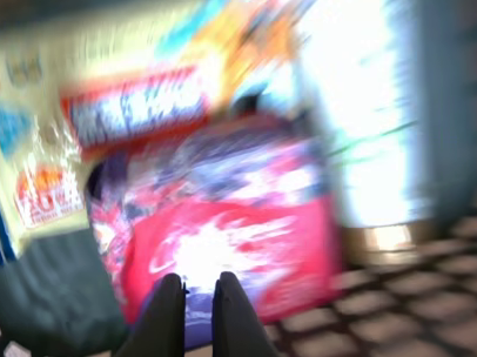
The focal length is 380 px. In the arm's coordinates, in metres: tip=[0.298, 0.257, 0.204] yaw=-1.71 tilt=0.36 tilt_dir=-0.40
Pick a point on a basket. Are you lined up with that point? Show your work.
Basket: pixel (467, 309)
Where the gripper would land: (170, 195)
Error right in the image ≈ 0.163 m
Error up in the image ≈ -0.062 m
Image right, in the arm's axes = (cos(yaw), sin(yaw)) = (cos(-1.71), sin(-1.71)) = (-0.139, -0.990)
Image up, in the arm's axes = (-sin(yaw), cos(yaw)) = (0.990, -0.139)
Move = error right · image right + error up · image up = 0.163 · (-0.139, -0.990) + (-0.062) · (0.990, -0.139) = (-0.084, -0.153) m
New position = tip + move = (0.298, 0.257) + (-0.084, -0.153) = (0.214, 0.104) m
Distance to move = √((-0.084)² + (-0.153)²) = 0.175 m
Lined up (within 0.02 m)? 0.175 ≥ 0.02, so no
